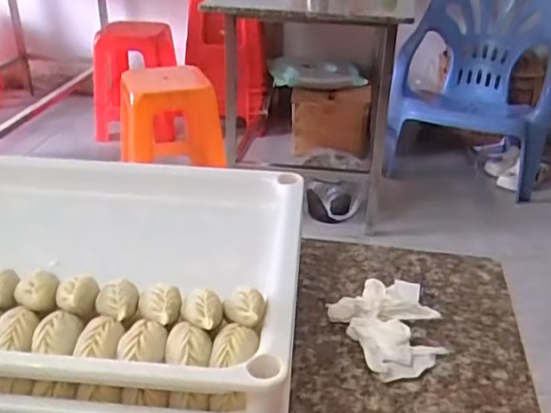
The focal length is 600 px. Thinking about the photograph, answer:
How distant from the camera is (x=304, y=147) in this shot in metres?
2.66

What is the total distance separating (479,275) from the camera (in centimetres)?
56.0

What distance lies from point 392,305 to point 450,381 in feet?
0.25

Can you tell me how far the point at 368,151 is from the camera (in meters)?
2.47

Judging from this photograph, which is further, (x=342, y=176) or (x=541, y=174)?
(x=541, y=174)

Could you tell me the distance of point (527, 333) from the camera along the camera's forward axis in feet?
5.49

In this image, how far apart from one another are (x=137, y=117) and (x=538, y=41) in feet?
5.57

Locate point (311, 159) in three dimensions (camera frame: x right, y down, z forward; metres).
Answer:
(0.123, -0.158, 2.020)

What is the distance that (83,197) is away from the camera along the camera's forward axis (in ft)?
1.81

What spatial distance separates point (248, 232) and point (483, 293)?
0.715ft

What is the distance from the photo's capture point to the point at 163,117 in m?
2.42

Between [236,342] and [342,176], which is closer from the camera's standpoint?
[236,342]

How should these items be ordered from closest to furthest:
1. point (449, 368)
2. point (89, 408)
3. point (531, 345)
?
point (89, 408) → point (449, 368) → point (531, 345)

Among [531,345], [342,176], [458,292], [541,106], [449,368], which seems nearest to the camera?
[449,368]

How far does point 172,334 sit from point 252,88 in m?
2.13

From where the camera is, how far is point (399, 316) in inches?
19.18

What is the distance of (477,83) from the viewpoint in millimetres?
2432

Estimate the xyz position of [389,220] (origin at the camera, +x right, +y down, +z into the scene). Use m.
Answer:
(0.388, 0.047, 2.038)

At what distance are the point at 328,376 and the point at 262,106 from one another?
7.057ft

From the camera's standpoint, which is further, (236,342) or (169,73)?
(169,73)

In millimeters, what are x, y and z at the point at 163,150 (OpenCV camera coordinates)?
(-420, -208, 2234)

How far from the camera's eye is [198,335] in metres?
0.37

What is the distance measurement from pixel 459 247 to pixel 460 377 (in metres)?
1.60
